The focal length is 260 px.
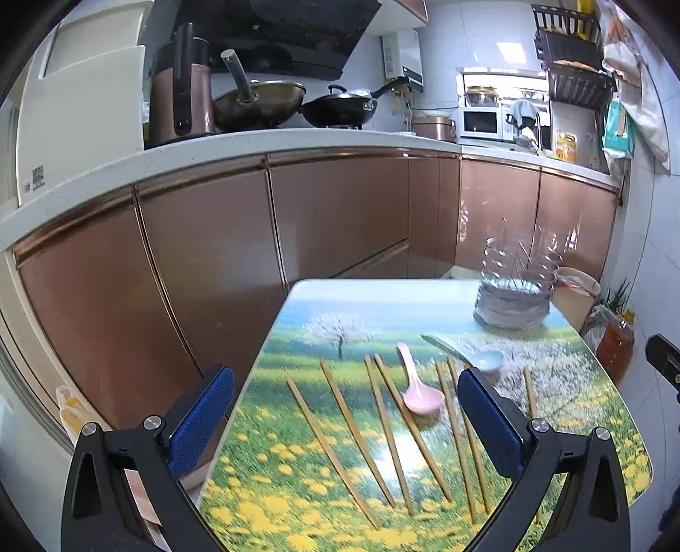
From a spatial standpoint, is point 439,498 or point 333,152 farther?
point 333,152

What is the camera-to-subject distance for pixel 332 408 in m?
0.299

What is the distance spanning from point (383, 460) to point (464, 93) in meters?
2.164

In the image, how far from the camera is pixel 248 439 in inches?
10.10

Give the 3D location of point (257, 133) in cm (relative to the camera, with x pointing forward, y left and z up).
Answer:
(43.0, 15.6, 27.2)

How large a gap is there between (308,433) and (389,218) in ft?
2.329

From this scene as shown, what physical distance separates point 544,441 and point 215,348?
0.554m

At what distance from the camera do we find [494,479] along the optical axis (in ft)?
0.586

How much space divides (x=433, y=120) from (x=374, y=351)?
1.658 m

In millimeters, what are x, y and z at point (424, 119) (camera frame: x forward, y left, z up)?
(1485, -559, 1063)

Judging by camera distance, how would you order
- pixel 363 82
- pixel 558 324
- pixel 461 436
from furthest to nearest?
1. pixel 363 82
2. pixel 558 324
3. pixel 461 436

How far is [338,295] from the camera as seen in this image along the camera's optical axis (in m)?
0.546

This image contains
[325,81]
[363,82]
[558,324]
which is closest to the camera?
[558,324]

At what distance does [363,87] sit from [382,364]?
160.8 centimetres

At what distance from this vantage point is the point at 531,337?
0.368 meters

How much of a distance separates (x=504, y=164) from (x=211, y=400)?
4.758ft

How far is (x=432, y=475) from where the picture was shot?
0.203 metres

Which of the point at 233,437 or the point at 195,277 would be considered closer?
the point at 233,437

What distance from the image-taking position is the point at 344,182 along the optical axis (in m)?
0.646

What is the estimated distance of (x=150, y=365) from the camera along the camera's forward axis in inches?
14.94

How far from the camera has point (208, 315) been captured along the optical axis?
0.465 meters

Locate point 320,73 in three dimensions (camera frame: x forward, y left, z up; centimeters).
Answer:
(101.7, 10.1, 100.5)
